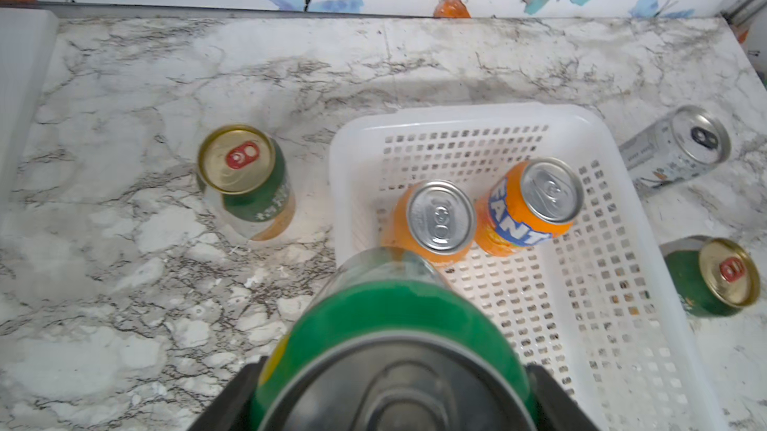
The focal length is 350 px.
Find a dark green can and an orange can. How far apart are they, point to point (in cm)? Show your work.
Dark green can: pixel (714, 272), depth ≈ 29.2 cm
Orange can: pixel (529, 207), depth ≈ 27.3 cm
Gap across the image ≈ 17.0 cm
Depth gap = 29.2 - 27.3 = 1.9 cm
Straight-line distance = √(gap across the image² + depth gap²) = √(17.0² + 1.9²) = 17.1 cm
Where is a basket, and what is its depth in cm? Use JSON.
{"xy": [581, 303], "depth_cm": 34.0}
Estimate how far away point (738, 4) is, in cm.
58.6
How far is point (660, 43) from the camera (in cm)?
54.6
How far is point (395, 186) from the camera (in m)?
0.366
